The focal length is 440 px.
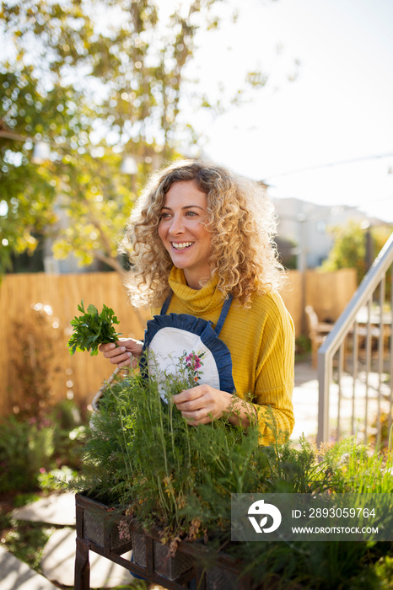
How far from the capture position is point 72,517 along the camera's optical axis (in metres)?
3.06

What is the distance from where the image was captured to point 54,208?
19.9 feet

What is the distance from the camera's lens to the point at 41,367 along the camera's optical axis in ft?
14.5

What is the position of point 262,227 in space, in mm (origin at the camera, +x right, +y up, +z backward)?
(227, 230, -1507)

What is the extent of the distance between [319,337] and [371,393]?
2347 millimetres

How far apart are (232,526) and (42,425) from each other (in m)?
3.63

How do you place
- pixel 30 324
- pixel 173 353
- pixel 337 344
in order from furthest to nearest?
1. pixel 30 324
2. pixel 337 344
3. pixel 173 353

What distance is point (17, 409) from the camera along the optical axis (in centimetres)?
434

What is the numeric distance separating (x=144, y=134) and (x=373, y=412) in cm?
350

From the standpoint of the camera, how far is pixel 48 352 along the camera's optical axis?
459cm

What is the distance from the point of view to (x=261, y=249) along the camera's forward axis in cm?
146

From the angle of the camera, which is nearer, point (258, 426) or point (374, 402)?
point (258, 426)

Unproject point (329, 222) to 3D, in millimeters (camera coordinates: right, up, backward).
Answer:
(6228, 3420, -20562)

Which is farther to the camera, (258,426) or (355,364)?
(355,364)

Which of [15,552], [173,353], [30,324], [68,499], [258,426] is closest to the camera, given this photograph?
[258,426]

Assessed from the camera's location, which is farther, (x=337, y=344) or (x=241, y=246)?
(x=337, y=344)

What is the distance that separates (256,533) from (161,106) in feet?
14.2

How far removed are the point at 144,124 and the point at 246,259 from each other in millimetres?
3372

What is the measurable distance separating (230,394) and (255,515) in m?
0.39

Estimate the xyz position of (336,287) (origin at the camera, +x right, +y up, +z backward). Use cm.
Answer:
(358, 18, -1124)

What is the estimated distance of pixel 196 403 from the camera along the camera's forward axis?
3.26 ft

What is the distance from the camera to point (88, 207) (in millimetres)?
4480

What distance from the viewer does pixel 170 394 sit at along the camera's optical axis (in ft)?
3.30
